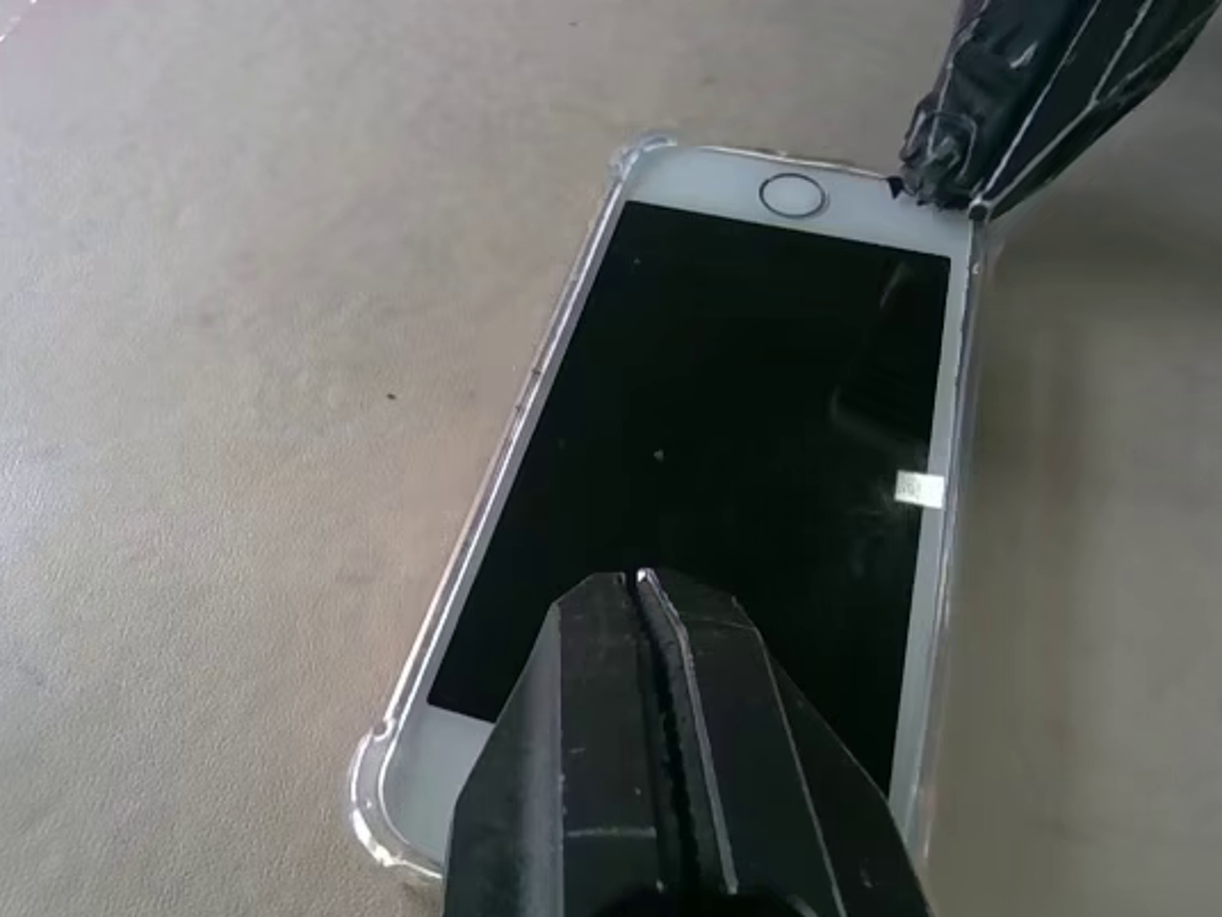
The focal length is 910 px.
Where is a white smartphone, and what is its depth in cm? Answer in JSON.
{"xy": [739, 411], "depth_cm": 12.5}
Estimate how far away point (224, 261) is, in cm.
16.6
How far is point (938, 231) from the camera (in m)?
0.144
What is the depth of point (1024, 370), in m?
0.140
